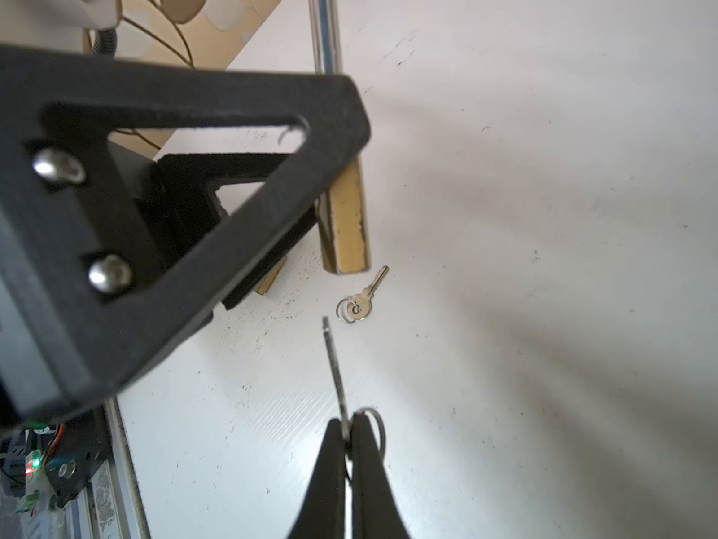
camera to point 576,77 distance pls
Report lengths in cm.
About 22.1 cm from the camera.
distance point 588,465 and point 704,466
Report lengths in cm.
Roughly 4.1 cm in a straight line.
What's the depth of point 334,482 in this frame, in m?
It's about 0.068 m away.
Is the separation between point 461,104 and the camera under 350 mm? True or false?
true
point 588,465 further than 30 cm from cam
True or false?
false
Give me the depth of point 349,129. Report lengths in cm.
6.9 cm or so.
